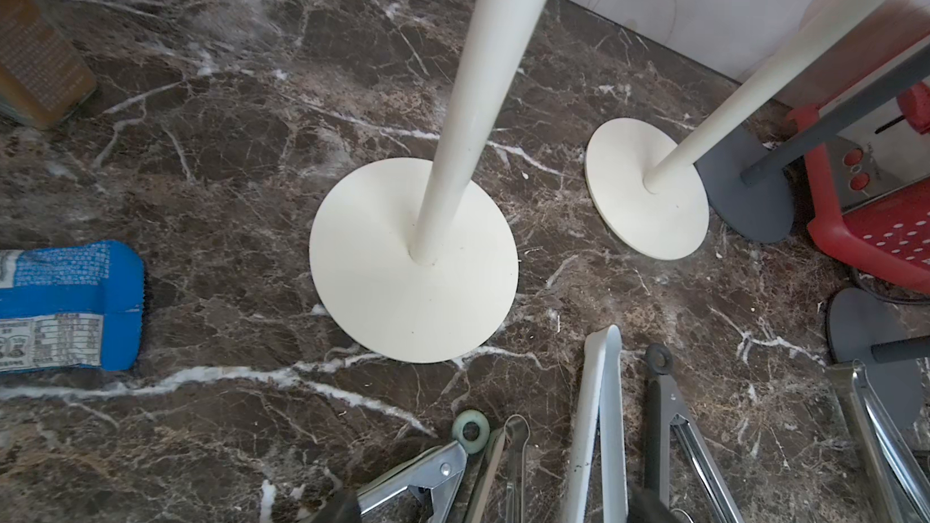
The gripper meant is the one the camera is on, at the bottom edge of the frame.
[request] How far off is the blue snack wrapper from the hand's fingertips?
[reply] 0.227m
